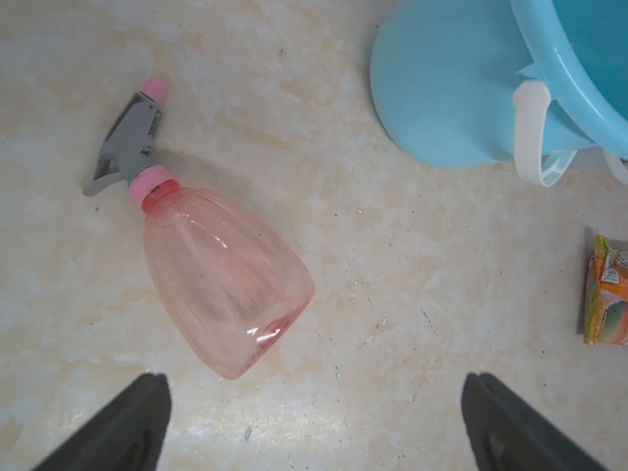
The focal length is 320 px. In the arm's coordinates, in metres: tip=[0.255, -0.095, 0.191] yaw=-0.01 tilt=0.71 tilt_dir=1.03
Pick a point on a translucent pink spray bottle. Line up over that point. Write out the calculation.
Translucent pink spray bottle: pixel (233, 282)
Spot straight below the gripper: (236, 312)
Error right in the picture ≈ -0.001 m
Error up in the picture ≈ 0.016 m
Picture right, in the arm's axes = (cos(yaw), sin(yaw)) = (cos(-0.01), sin(-0.01)) = (1.000, -0.010)
Picture up, in the arm's axes = (-sin(yaw), cos(yaw)) = (0.010, 1.000)
Move = error right × picture right + error up × picture up = -0.001 × (1.000, -0.010) + 0.016 × (0.010, 1.000) = (-0.001, 0.016) m
Goal = tip + move = (0.255, -0.095) + (-0.001, 0.016) = (0.254, -0.079) m
Length of the move = √((-0.001)² + 0.016²) = 0.016 m
Lined up to begin with (within 0.02 m)? 0.016 < 0.02, so yes
